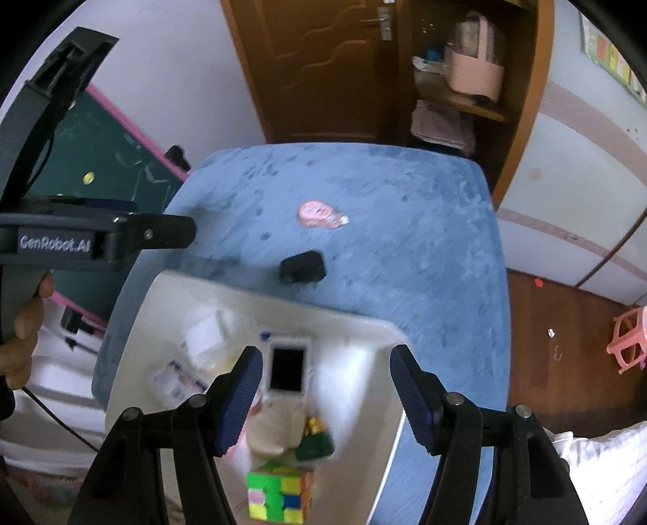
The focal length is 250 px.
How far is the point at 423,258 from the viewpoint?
31.9cm

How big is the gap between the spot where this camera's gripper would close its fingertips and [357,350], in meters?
0.153

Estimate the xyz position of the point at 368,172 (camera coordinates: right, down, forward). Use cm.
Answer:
(7.4, -20.5, 41.3)

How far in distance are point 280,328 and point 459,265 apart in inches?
9.81

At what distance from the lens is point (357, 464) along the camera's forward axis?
21.7 centimetres

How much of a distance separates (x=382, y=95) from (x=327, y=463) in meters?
1.410

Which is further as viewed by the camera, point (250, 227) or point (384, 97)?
point (384, 97)

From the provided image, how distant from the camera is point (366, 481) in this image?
19.7 centimetres

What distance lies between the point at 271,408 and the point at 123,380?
19.7 cm

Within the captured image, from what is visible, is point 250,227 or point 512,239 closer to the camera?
point 250,227

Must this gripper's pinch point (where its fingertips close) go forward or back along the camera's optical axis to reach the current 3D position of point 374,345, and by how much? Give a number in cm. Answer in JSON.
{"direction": "forward", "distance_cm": 12.9}

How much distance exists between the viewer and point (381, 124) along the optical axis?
3.732 feet

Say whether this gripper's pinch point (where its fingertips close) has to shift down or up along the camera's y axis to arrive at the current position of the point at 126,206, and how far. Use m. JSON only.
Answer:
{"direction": "up", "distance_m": 0.102}

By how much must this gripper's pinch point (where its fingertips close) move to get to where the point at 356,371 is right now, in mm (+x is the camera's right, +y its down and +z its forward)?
(31, 59, 136)

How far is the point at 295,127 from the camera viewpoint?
129.8 centimetres

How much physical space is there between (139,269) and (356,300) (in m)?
0.424

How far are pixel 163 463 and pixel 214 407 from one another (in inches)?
10.87

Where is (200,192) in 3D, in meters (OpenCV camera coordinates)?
(-0.275, -0.202, 0.465)

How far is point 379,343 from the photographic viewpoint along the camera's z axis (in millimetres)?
246

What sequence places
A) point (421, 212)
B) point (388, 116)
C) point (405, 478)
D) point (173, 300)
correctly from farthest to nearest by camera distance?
point (388, 116) > point (421, 212) > point (173, 300) > point (405, 478)

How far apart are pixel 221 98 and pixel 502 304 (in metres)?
1.387

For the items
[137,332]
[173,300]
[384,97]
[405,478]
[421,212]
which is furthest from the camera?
[384,97]

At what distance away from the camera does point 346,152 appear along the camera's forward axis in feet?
1.476

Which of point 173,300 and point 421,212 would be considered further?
point 421,212

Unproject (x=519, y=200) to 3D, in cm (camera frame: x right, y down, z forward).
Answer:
(66.4, -29.7, 64.1)

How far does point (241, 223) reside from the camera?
396 mm

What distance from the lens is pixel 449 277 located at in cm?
30.1
